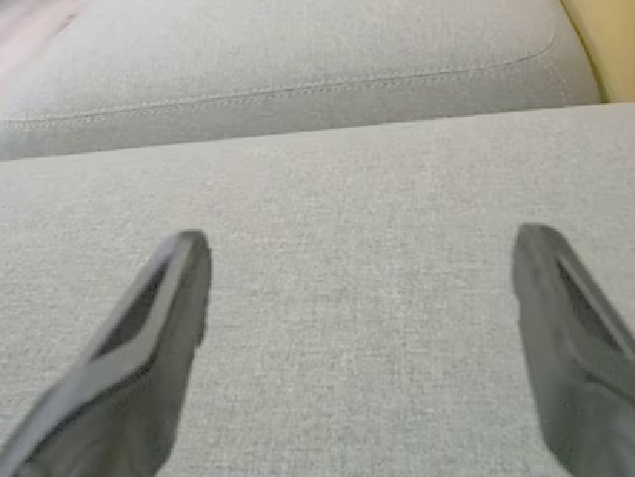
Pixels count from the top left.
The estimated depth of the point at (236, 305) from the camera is 320 mm.
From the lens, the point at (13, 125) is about 691 mm away.
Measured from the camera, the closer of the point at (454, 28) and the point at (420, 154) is the point at (420, 154).
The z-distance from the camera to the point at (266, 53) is 665 mm.
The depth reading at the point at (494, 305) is 292 mm.
